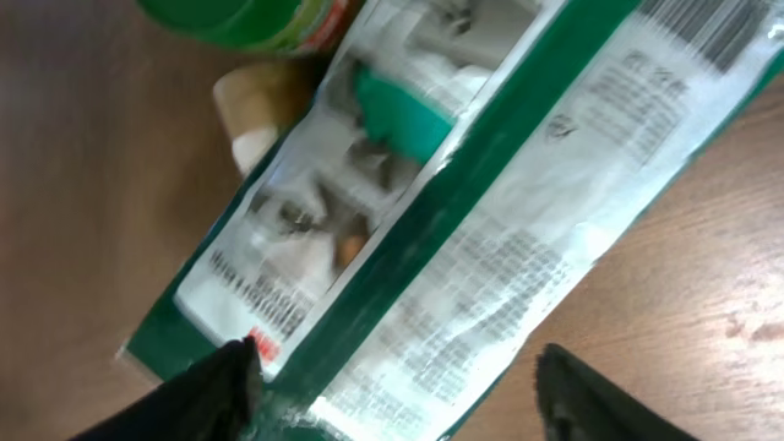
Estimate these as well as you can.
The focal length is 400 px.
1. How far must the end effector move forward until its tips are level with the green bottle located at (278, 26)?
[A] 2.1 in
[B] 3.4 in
[B] 3.4 in
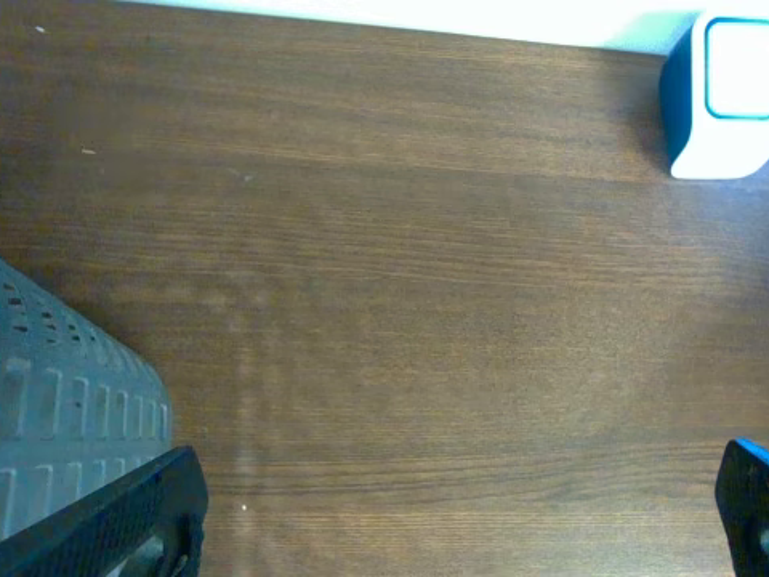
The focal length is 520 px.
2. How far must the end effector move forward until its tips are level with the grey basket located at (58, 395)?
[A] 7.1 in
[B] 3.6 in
[B] 3.6 in
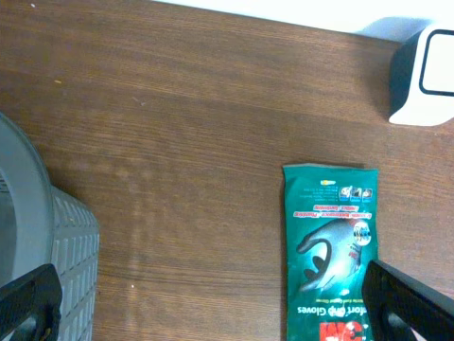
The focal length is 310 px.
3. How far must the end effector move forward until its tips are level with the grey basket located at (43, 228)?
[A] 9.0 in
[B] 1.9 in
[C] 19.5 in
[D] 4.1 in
[B] 1.9 in
